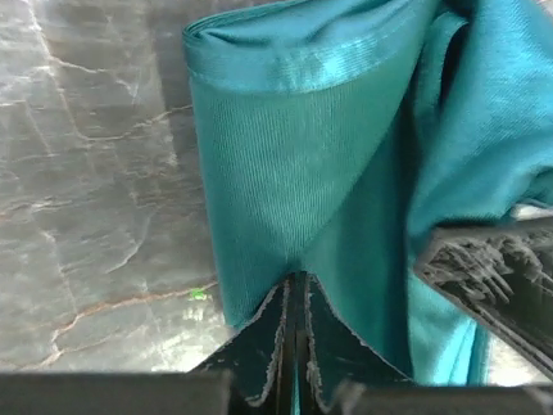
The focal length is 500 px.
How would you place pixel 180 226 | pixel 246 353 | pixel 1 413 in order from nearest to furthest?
pixel 1 413
pixel 246 353
pixel 180 226

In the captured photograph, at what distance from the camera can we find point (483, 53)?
0.12 meters

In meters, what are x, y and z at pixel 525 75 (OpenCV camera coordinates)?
(0.059, -0.031, 0.117)

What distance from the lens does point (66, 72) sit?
0.11 metres

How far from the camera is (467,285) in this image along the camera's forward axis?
0.12m

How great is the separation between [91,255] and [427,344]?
0.10 metres

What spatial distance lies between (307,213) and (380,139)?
0.03 meters

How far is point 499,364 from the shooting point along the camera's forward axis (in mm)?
218

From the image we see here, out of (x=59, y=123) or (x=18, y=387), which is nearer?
(x=18, y=387)

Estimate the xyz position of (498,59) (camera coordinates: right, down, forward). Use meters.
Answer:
(0.053, -0.035, 0.118)

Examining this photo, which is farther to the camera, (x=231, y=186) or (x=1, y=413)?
(x=231, y=186)

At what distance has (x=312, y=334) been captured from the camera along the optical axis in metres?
0.10

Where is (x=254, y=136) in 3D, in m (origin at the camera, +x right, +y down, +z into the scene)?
(-0.005, -0.016, 0.119)

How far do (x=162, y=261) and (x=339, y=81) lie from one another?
0.214ft

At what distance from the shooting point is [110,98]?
0.379ft

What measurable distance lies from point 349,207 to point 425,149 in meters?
0.03

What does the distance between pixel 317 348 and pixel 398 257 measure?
2.42 inches

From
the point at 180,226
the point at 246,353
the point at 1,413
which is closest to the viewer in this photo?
the point at 1,413

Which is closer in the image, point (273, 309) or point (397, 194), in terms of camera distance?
point (273, 309)

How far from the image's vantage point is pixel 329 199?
0.427 ft

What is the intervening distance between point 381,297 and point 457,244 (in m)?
0.04

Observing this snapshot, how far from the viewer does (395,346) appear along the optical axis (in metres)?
0.15

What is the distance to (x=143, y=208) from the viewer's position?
128 mm
